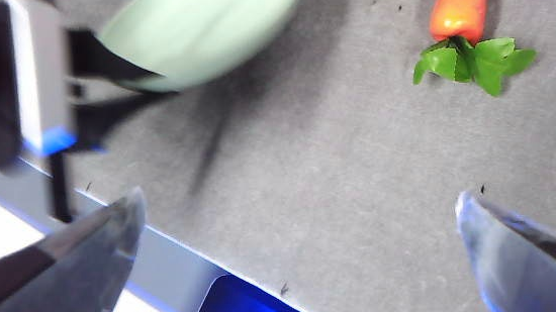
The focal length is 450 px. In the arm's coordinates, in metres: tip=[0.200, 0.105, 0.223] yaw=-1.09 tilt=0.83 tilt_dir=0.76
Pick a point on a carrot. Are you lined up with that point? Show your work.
Carrot: at (460, 7)
Spot straight below the gripper: (390, 272)
Gap right in the picture ≈ 0.068 m
Gap up in the picture ≈ 0.181 m
Picture right, in the arm's axes = (cos(yaw), sin(yaw)) = (cos(-1.09), sin(-1.09)) = (0.462, -0.887)
Picture up, in the arm's axes = (-sin(yaw), cos(yaw)) = (0.887, 0.462)
Move = gap right × picture right + gap up × picture up = 0.068 × (0.462, -0.887) + 0.181 × (0.887, 0.462) = (0.192, 0.023) m
Target = tip + move = (0.200, 0.105) + (0.192, 0.023) = (0.392, 0.128) m
Length of the move = √(0.192² + 0.023²) = 0.193 m
Lined up (within 0.02 m)? 0.193 ≥ 0.02, so no
